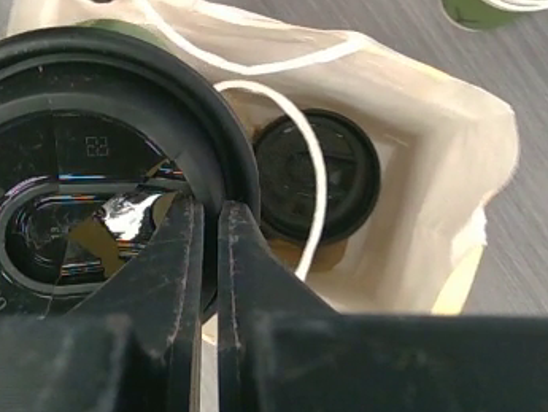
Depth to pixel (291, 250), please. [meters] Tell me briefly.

The distance between the lens and pixel (291, 250) is 0.39 meters.

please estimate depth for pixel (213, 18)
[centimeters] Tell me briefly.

Pixel (213, 18) appears at a camera distance of 27 centimeters.

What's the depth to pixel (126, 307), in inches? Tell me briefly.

Pixel (126, 307) has a depth from the camera of 3 inches.

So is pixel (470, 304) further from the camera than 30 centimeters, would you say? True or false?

true

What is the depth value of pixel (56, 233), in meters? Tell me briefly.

Along the camera's viewing axis, pixel (56, 233) is 0.14 meters out.

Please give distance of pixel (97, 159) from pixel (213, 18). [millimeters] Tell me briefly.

The estimated distance from pixel (213, 18) to pixel (97, 159) is 148 millimeters.

